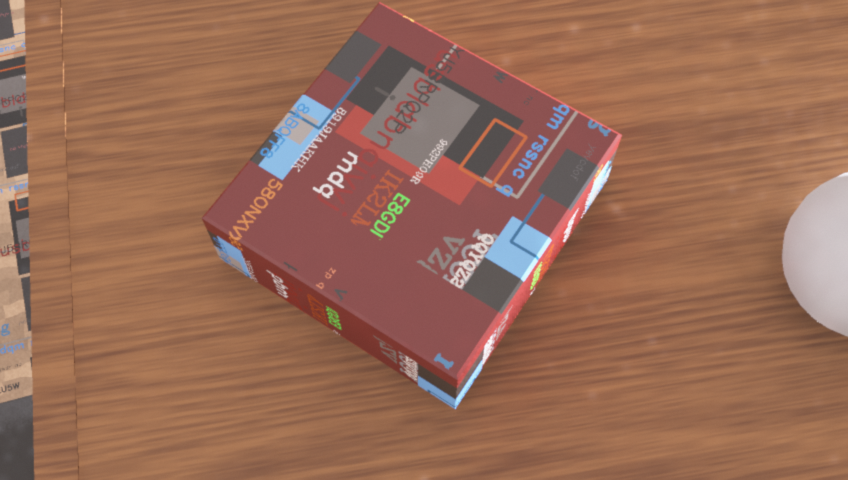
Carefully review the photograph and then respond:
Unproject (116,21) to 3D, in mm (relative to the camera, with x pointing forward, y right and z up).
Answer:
(323, -93, 66)

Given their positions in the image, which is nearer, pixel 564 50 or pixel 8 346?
pixel 564 50

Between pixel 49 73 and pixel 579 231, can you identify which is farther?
pixel 49 73

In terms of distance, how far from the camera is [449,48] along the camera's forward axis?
286 millimetres

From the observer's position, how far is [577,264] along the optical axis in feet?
0.952

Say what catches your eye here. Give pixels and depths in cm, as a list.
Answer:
- box (413,200): 26.7 cm

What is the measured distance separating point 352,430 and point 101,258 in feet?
0.278

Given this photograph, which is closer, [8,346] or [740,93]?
[740,93]

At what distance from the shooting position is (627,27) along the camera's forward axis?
0.321 metres

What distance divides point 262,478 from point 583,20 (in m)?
0.164

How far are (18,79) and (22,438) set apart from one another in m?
1.314

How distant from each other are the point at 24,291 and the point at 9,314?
44 millimetres

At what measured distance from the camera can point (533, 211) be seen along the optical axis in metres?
0.266

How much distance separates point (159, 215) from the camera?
0.296 meters

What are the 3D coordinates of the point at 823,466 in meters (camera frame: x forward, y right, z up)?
(0.268, 0.100, -0.057)

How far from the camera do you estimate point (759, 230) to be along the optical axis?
0.294 metres

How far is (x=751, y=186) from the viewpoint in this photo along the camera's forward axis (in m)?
0.300

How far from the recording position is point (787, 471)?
26.7 cm
